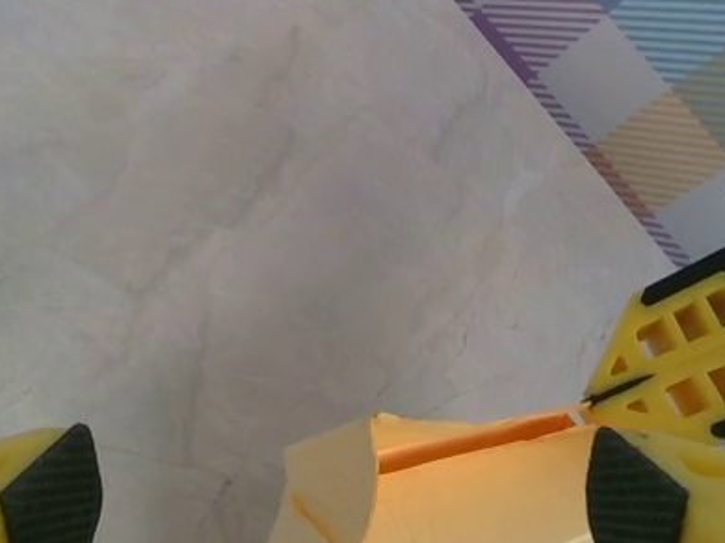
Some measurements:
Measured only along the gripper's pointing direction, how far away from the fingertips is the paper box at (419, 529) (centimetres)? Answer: 6.3 cm
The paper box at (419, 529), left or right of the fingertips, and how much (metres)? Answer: right: 0.021 m
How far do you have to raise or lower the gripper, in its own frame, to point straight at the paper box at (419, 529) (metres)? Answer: down: 0.089 m
